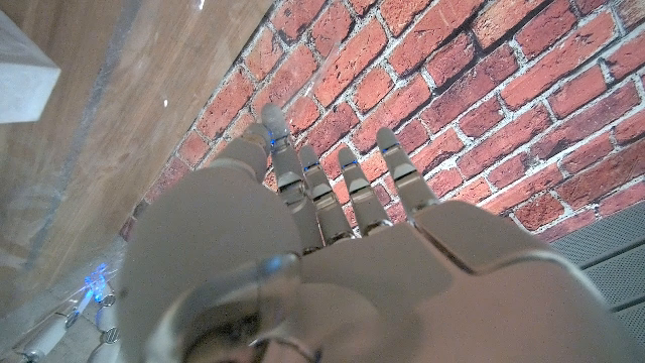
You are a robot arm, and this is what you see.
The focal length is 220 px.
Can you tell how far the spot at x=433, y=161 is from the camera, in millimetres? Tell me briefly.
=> The spot at x=433, y=161 lies at roughly 527 mm from the camera.
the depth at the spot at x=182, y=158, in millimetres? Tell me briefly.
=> The distance between the lens and the spot at x=182, y=158 is 610 mm.
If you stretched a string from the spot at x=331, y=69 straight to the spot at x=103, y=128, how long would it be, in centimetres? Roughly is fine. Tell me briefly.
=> Straight-line distance, the spot at x=331, y=69 to the spot at x=103, y=128: 41 cm.
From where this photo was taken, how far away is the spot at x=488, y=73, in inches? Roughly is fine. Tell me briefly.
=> Along the camera's viewing axis, the spot at x=488, y=73 is 18 in out.
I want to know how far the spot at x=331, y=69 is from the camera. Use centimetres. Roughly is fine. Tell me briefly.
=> From the lens, the spot at x=331, y=69 is about 48 cm away.
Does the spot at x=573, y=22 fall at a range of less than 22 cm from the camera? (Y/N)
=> N
